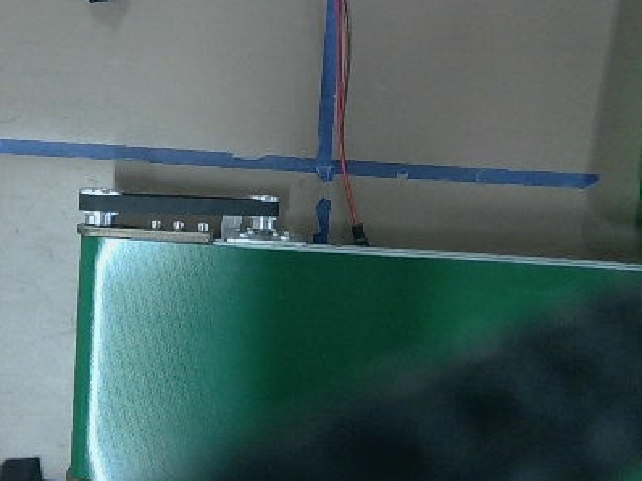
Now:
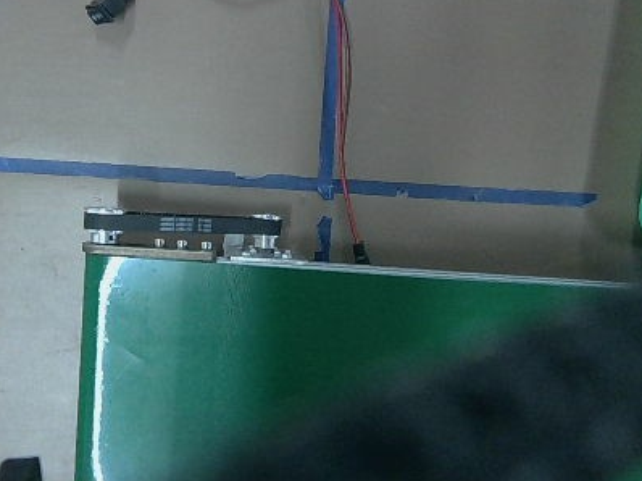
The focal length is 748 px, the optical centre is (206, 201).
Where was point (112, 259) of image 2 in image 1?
[107, 241]
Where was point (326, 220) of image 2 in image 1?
[325, 201]
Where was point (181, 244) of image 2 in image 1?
[178, 226]
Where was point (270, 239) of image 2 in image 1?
[268, 221]
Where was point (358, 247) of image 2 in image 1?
[357, 229]
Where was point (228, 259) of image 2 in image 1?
[225, 241]
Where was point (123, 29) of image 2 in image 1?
[118, 8]
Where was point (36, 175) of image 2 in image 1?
[31, 156]
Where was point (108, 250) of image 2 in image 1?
[104, 232]
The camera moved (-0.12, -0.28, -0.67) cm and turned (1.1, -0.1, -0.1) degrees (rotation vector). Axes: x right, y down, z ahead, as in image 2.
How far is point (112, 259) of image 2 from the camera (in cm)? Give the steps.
In image 1: (107, 241)
Lens distortion: small
Without the rotation = (107, 241) rotated by (-1.1, 0.1, 0.1) degrees = (108, 255)
Parallax in x = 108 − 112 = -4 px, too small to triangulate
Estimated depth ≈ 44.5 cm
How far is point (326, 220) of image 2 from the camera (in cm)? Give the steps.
In image 1: (325, 201)
Lens distortion: small
Without the rotation = (325, 201) rotated by (-1.1, 0.1, 0.1) degrees = (326, 216)
Parallax in y = 216 − 220 = -4 px, too small to triangulate
Estimated depth ≈ 51.6 cm
